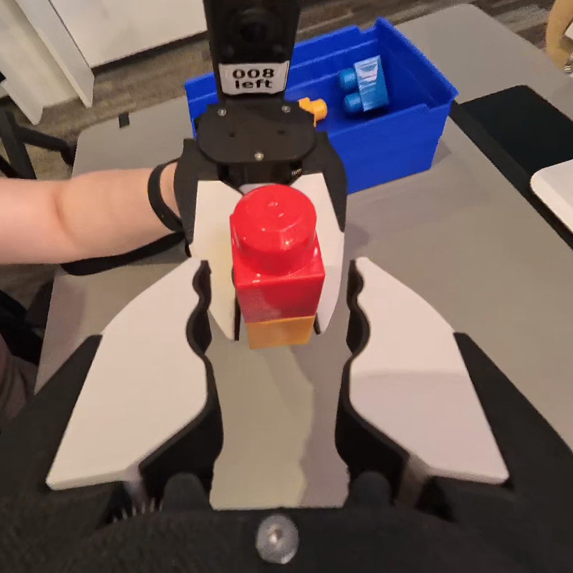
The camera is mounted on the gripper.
Query: does the camera sit more than 0.3 m from the spot at pixel (317, 262)
Return a boolean.
Result: False
Query: Which one is less deep in the scene, the spot at pixel (489, 527) or the spot at pixel (115, 370)?
Result: The spot at pixel (489, 527).
Query: Of the spot at pixel (199, 428) and the spot at pixel (505, 144), which sits deeper in the scene?
Result: The spot at pixel (505, 144).
Query: What's the as-the-crow-flies distance from the spot at pixel (489, 527) to the spot at pixel (207, 58) in metres?
Result: Approximately 2.842 m.
